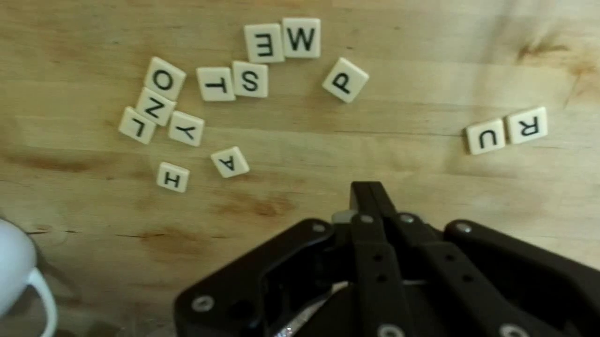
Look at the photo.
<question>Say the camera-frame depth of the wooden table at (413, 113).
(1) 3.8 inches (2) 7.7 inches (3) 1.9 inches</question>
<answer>(2)</answer>
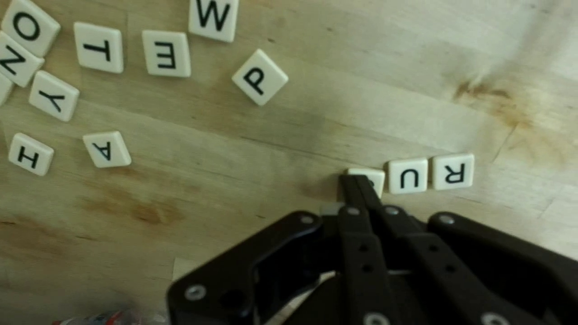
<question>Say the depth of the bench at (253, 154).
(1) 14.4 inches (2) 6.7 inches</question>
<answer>(2)</answer>
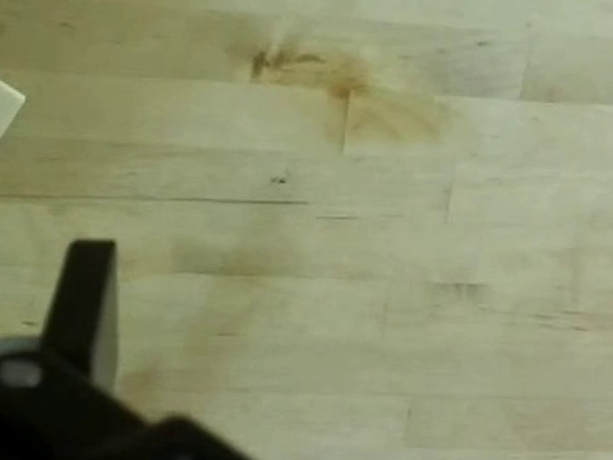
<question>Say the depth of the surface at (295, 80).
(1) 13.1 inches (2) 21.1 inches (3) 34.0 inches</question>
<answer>(1)</answer>
